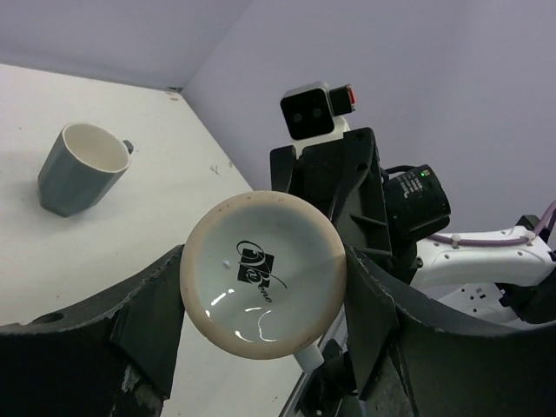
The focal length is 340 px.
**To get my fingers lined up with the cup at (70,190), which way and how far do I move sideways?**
Left 0.248 meters

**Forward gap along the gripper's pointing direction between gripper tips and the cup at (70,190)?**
0.211 meters

